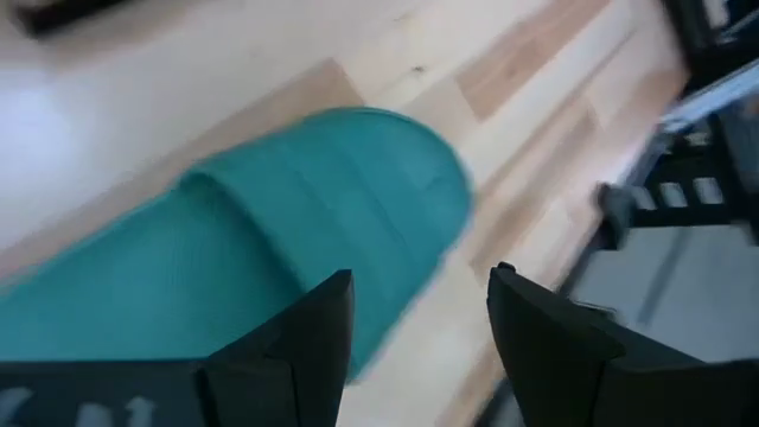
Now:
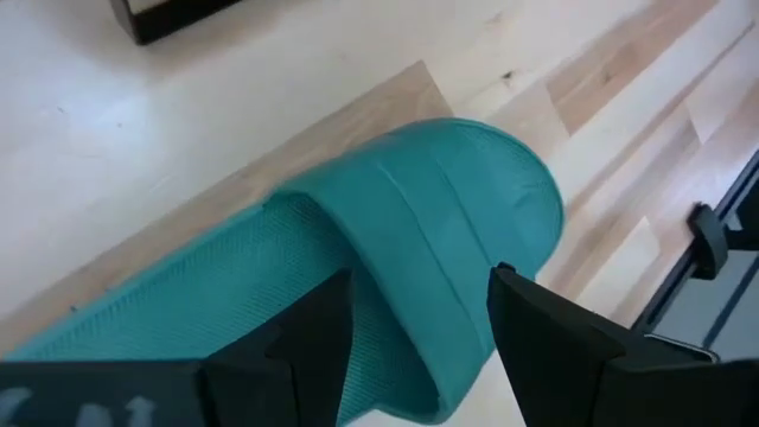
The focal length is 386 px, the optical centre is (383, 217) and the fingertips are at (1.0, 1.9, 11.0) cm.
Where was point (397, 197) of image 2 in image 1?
[299, 175]
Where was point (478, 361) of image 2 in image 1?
[385, 322]
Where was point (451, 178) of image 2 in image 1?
[357, 162]
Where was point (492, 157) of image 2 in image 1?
[400, 142]
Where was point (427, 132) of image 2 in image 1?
[336, 120]
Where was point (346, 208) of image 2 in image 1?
[249, 186]
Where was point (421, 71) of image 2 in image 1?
[332, 67]
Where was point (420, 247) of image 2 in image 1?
[327, 226]
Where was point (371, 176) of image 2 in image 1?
[276, 158]
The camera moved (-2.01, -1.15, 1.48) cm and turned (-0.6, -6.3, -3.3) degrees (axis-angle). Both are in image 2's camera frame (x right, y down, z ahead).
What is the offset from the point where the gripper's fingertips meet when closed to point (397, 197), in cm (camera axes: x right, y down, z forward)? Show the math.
Match in image 1: (299, 175)
Lens distortion: small
Corrected for the turn = (299, 175) rotated by (0.6, 6.3, 3.3) degrees = (345, 168)
Disparity in x = 345 - 397 = -52 px
Pixels from centre = 345 - 383 = -38 px
Depth = (focal length · move right - pixels from centre · move ahead) / disparity = (386 · (-2.01) - (-38) · 1.48) / (-52) = (-775.86 - (-56.24)) / (-52) = -719.62 / (-52) = 13.8 cm
Right of the camera = (x - centre x) · depth / focal length = (397 - 383) · 13.8 / 386 = 0.5 cm
Down from the camera = (y - centre y) · depth / focal length = (197 - 217) · 13.8 / 386 = -0.7 cm
Offset = (right, down, depth) - fingertips = (0.5, -0.7, 13.8) - (1.0, 1.9, 11.0) = (-0.5, -2.6, 2.8) cm
Between the fingers? no
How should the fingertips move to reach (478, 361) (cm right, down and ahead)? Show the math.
Match in image 1: (385, 322)
Lens distortion: small
Corrected for the turn = (385, 322) rotated by (0.6, 6.3, 3.3) degrees = (422, 319)
Disparity in x = 422 - 478 = -56 px
Pixels from centre = 422 - 383 = 39 px
Depth = (focal length · move right - pixels from centre · move ahead) / disparity = (386 · (-2.01) - 39 · 1.48) / (-56) = (-775.86 - 57.72) / (-56) = -833.58 / (-56) = 14.9 cm
Right of the camera = (x - centre x) · depth / focal length = (478 - 383) · 14.9 / 386 = 3.7 cm
Down from the camera = (y - centre y) · depth / focal length = (361 - 217) · 14.9 / 386 = 5.6 cm
Offset = (right, down, depth) - fingertips = (3.7, 5.6, 14.9) - (1.0, 1.9, 11.0) = (2.7, 3.7, 3.9) cm
Between the fingers? no
